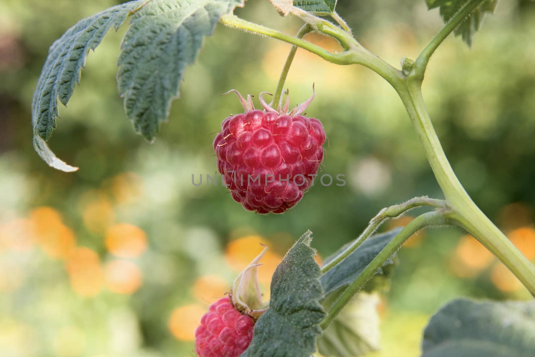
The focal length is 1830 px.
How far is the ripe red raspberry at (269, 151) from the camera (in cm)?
31.4
